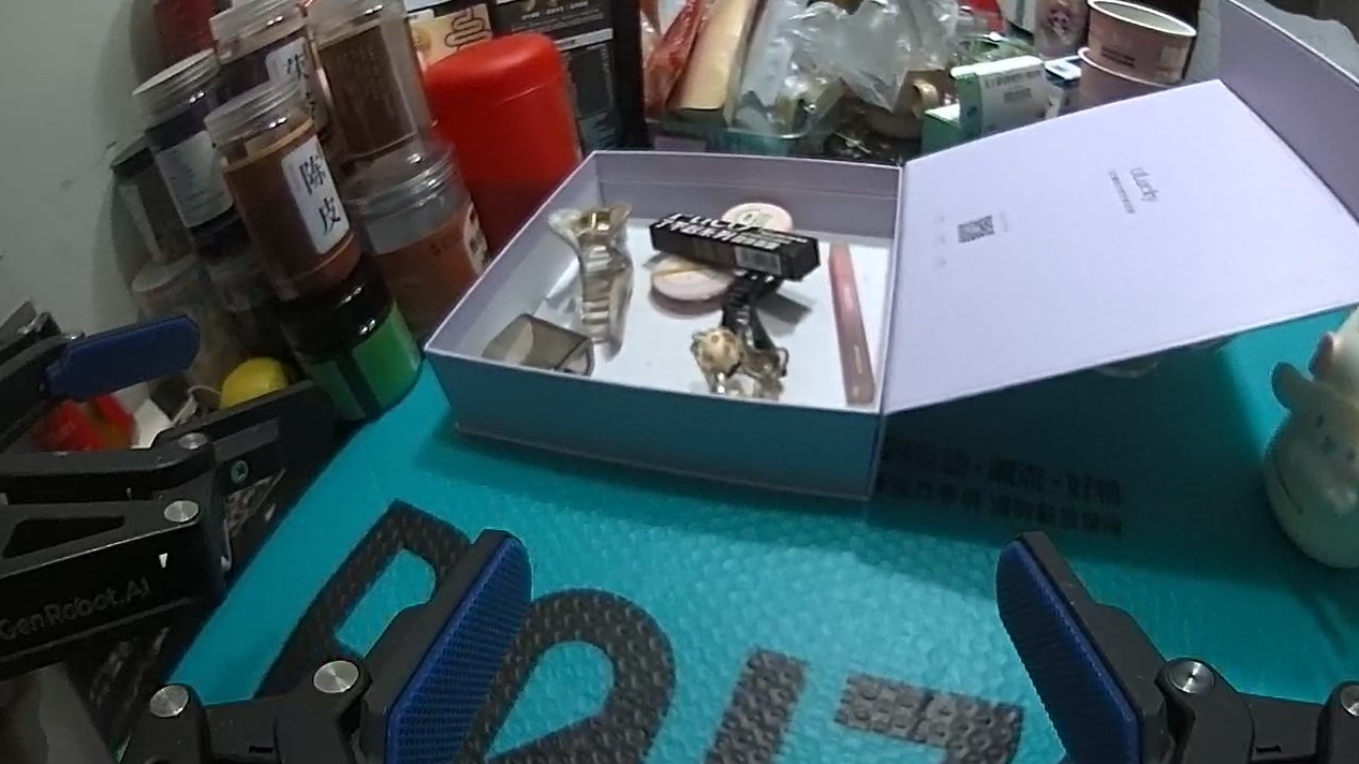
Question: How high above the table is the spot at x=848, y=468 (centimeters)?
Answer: 2.2

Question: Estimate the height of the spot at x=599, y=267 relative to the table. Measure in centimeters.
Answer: 3.4

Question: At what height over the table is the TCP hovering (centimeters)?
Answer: 13.6

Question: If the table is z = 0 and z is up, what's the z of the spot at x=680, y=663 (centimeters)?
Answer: 0.0

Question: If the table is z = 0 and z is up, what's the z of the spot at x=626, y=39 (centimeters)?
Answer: 12.2

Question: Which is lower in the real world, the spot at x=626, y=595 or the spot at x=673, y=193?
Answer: spot at x=626, y=595

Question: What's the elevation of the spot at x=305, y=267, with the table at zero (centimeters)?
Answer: 9.6

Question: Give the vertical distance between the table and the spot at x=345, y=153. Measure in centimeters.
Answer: 12.9

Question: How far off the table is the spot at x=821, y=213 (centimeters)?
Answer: 2.1

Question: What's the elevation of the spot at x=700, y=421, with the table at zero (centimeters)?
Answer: 4.1

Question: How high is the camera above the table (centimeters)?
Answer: 24.9

